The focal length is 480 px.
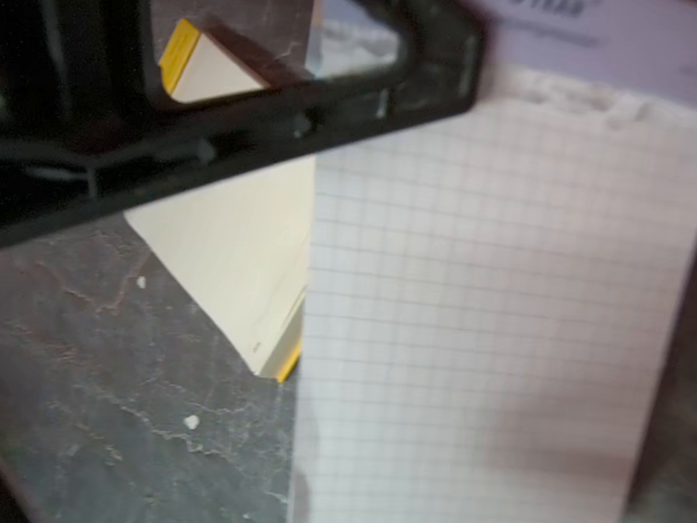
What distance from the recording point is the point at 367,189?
10.1cm

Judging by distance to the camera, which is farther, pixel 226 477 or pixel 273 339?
pixel 226 477

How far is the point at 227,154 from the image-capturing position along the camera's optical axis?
86 mm

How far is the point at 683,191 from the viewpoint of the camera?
0.314 feet

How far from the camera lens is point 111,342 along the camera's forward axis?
0.987 ft

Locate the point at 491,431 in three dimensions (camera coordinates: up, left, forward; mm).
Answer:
(-43, -39, 123)

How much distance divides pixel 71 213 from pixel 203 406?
0.183 m

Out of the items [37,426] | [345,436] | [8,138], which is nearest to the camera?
[8,138]

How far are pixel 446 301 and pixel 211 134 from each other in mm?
57

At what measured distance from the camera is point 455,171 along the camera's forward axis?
0.098 meters

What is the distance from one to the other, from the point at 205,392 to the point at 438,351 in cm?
16.4

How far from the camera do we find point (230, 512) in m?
0.228

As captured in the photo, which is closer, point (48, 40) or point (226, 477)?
point (48, 40)

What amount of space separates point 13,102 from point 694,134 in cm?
11.7

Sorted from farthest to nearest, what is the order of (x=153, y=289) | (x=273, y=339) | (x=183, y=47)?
(x=153, y=289)
(x=183, y=47)
(x=273, y=339)

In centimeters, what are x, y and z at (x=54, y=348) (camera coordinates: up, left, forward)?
(-5.1, 16.9, 33.7)

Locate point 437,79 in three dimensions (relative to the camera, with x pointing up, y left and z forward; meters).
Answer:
(0.030, -0.016, 0.085)

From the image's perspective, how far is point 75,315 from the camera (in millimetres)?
327

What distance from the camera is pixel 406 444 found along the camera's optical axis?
0.414ft

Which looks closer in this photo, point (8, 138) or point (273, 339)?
point (8, 138)

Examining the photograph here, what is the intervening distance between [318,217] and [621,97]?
6.6cm

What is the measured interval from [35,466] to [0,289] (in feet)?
0.389

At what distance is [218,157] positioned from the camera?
0.085m
